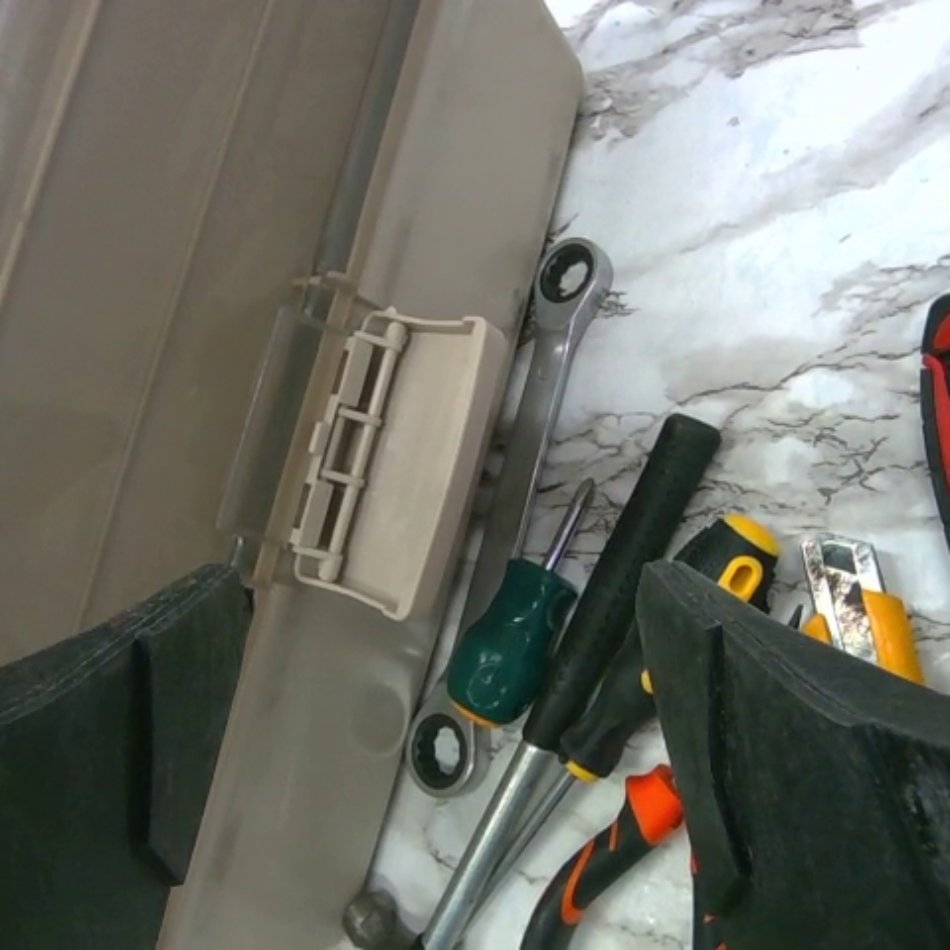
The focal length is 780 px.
Measured against the claw, the toolbox near (179, 295) lies left.
The distance from the fingertips to the green screwdriver is 133 millimetres.
The toolbox near (179, 295) lies ahead of the gripper tips, along the gripper axis, by 94 millimetres.
